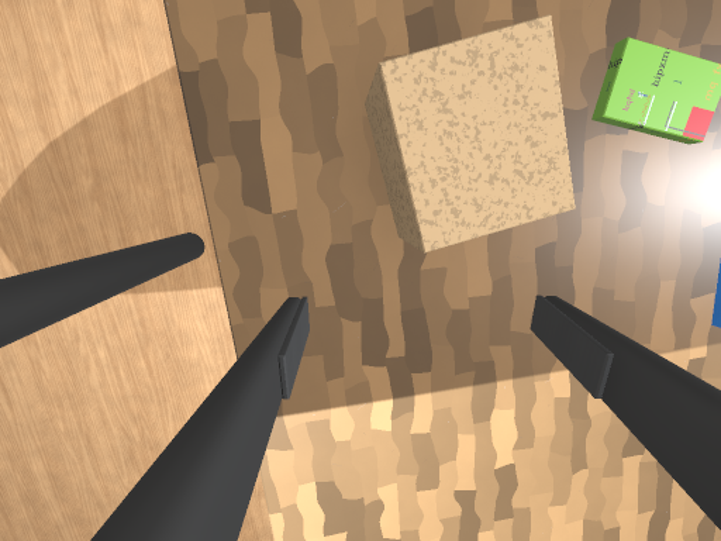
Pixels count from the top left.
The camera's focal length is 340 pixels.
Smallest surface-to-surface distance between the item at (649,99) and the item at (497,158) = 0.074 meters
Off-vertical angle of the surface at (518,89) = 90 degrees
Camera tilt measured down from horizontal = 77 degrees
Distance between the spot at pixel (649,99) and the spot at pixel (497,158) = 0.162 meters
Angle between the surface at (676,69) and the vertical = 90 degrees
